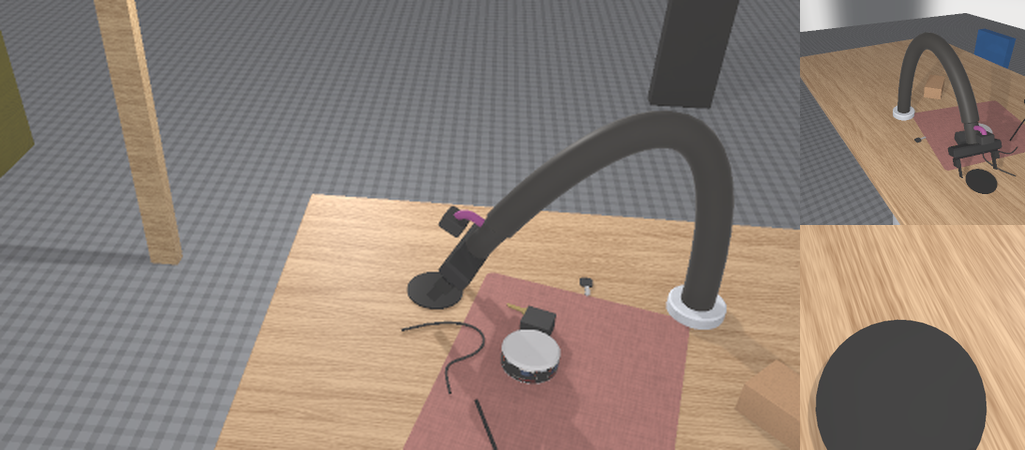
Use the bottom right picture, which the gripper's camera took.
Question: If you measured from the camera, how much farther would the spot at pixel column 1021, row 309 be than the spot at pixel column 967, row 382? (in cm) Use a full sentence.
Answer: The depth offset of the spot at pixel column 1021, row 309 relative to the spot at pixel column 967, row 382 is 2.3 centimetres.

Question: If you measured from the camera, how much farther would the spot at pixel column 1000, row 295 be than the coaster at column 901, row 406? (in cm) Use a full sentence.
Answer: The depth offset of the spot at pixel column 1000, row 295 relative to the coaster at column 901, row 406 is 3.3 centimetres.

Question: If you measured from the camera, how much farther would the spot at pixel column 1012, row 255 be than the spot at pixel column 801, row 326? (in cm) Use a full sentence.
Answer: The depth offset of the spot at pixel column 1012, row 255 relative to the spot at pixel column 801, row 326 is 2.4 centimetres.

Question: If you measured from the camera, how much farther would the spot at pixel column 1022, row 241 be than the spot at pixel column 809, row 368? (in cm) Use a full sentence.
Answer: The depth offset of the spot at pixel column 1022, row 241 relative to the spot at pixel column 809, row 368 is 4.0 centimetres.

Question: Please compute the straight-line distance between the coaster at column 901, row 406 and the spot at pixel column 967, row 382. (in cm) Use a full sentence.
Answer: In the real scene, the coaster at column 901, row 406 and the spot at pixel column 967, row 382 are separated by 3.9 centimetres, point to point.

